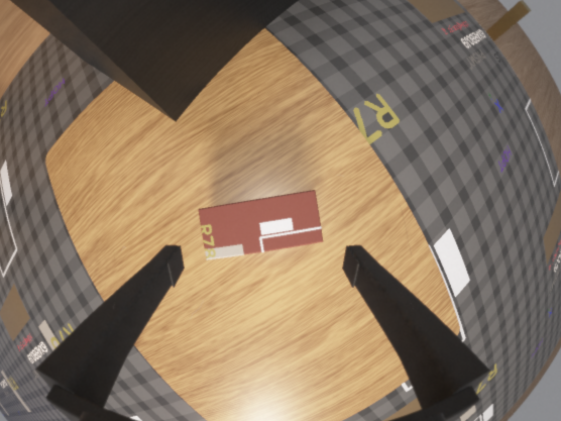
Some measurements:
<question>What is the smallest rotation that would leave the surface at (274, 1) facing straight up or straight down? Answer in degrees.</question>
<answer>90 deg.</answer>
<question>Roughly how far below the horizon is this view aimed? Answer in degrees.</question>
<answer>87 deg.</answer>
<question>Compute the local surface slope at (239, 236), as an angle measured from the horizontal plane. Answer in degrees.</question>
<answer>0 deg.</answer>
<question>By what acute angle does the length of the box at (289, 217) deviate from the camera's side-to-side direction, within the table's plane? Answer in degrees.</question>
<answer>9 deg.</answer>
